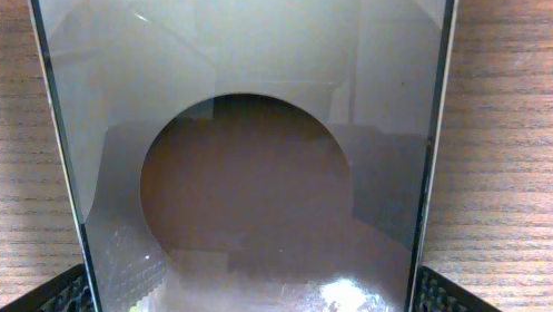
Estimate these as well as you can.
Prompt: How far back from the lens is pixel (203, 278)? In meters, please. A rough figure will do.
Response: Approx. 0.09 m

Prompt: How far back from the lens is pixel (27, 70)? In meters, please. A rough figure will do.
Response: Approx. 0.08 m

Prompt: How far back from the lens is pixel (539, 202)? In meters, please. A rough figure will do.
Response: Approx. 0.09 m

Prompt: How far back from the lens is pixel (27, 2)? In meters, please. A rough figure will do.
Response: Approx. 0.07 m

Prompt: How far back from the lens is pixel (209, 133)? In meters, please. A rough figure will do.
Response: Approx. 0.08 m

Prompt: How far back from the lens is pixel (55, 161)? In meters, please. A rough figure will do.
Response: Approx. 0.08 m

